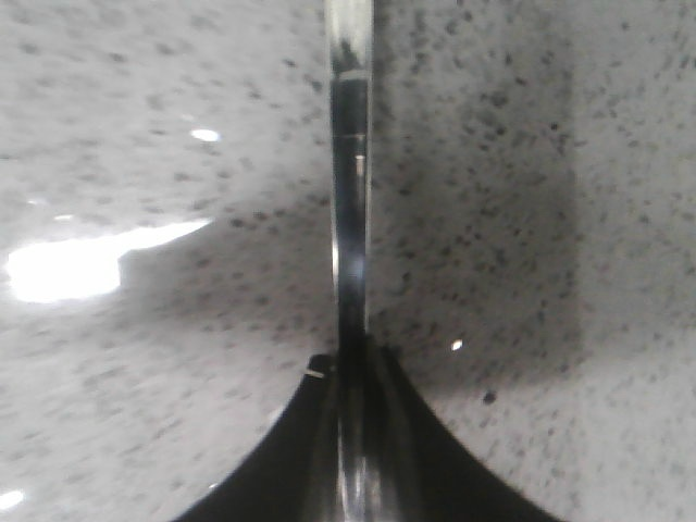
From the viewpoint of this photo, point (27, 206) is 11cm away.
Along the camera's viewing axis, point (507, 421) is 13cm out.
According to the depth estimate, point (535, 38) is 11cm from the camera.
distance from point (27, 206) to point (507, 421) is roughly 12cm
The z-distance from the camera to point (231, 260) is 12cm.
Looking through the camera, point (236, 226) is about 12cm away.
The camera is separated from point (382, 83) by 11cm.
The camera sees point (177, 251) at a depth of 12cm.
